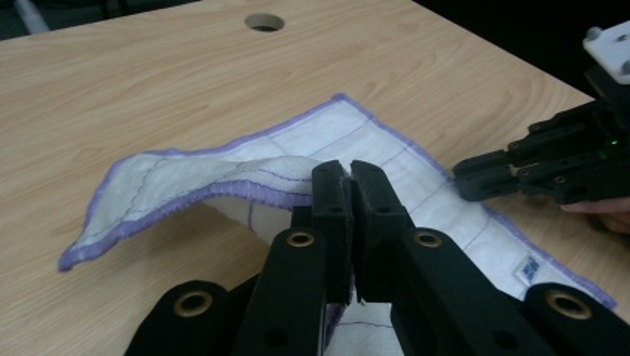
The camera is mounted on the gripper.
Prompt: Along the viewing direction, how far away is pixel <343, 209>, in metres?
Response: 0.082 metres

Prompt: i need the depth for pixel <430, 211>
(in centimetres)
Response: 24.9 centimetres

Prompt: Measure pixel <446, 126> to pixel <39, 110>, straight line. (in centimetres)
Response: 36.3 centimetres

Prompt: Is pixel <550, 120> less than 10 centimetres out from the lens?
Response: No

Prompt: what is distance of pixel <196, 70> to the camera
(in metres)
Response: 0.327 metres

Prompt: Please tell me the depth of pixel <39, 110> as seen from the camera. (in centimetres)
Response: 26.6 centimetres

